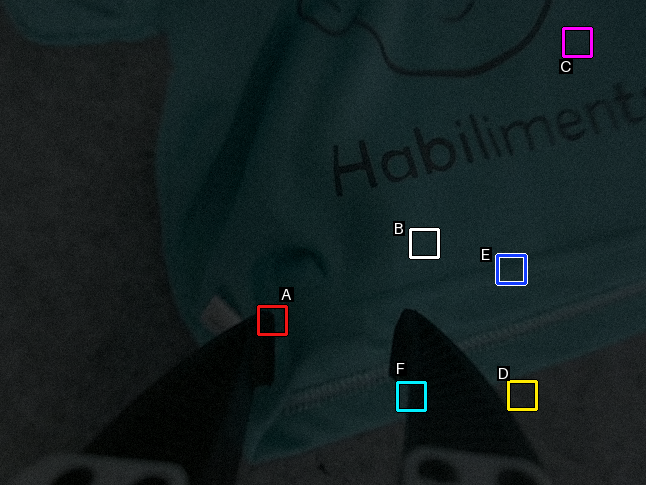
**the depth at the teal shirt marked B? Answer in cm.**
16.4 centimeters

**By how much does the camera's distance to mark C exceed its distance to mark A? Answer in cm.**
6.5 centimeters

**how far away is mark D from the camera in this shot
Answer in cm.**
16.6 centimeters

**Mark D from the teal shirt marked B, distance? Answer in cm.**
6.5 centimeters

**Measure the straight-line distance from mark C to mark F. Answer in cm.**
17.2 centimeters

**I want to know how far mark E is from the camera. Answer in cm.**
16.9 centimeters

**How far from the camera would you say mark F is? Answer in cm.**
9.3 centimeters

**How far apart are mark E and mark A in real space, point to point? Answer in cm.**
9.6 centimeters

